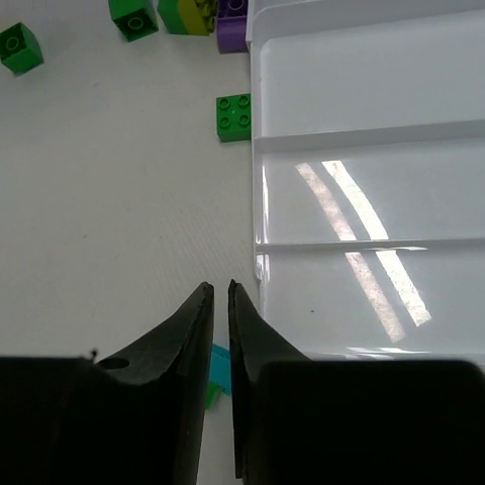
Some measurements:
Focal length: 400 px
Suppose a caption reads 'the green brick at (132, 15) appears on the right side of the green lego at (233, 108)'. Is the caption correct?
no
Trimming the picture strip by strip from its top, does the green lego at (233, 108) survive longer than the green brick at (132, 15)?
yes
If the box drawn around the green brick at (132, 15) is expanded until it covers the green lego at (233, 108) too, which vertical edge of the box stays where it was, the right or left one?
left
